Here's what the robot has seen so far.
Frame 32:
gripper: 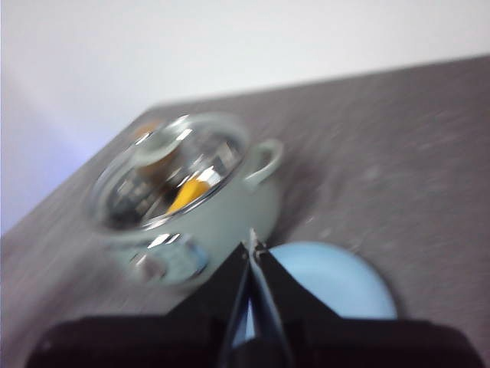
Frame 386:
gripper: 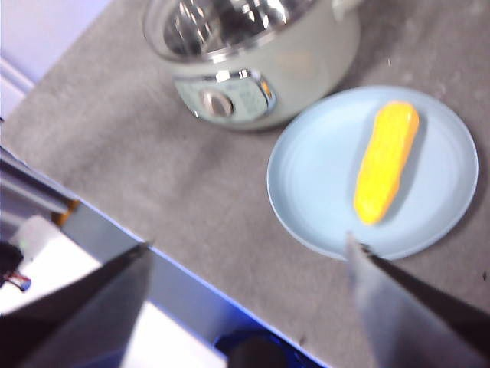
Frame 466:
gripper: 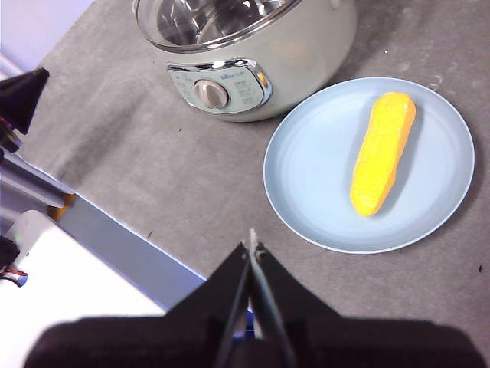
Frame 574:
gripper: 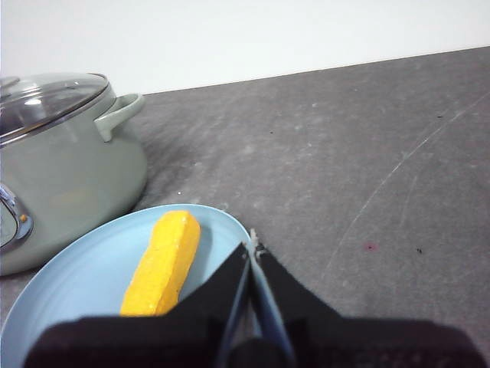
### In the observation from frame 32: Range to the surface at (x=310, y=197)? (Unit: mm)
The surface at (x=310, y=197) sits about 511 mm away.

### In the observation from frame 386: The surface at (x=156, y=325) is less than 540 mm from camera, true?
yes

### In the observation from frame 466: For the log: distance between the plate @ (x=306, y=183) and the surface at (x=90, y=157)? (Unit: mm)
Around 354 mm, point to point.

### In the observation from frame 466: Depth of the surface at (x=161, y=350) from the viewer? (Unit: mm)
The surface at (x=161, y=350) sits about 52 mm away.

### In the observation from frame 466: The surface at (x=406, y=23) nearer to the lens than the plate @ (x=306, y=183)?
no

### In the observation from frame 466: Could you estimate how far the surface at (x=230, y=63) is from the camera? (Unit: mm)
The depth is 342 mm.

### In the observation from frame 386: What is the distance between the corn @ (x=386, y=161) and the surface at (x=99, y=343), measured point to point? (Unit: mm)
I get 293 mm.

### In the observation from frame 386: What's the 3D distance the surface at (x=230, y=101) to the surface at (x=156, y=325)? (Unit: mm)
~260 mm

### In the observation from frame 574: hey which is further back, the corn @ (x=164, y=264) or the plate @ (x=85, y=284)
The plate is more distant.

